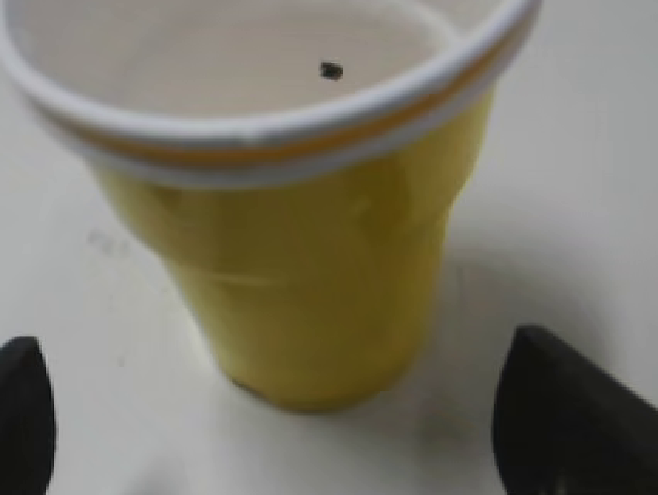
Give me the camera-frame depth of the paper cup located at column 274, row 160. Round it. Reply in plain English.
Looks like 8 centimeters.

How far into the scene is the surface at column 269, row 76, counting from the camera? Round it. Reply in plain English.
13 centimeters.

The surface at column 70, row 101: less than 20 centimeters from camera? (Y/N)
Y

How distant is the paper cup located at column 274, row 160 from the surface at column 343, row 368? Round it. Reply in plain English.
About 6 centimeters, straight-line.

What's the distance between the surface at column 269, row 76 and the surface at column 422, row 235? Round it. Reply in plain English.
Approximately 4 centimeters.

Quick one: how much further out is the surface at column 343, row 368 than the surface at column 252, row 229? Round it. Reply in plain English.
4 centimeters.

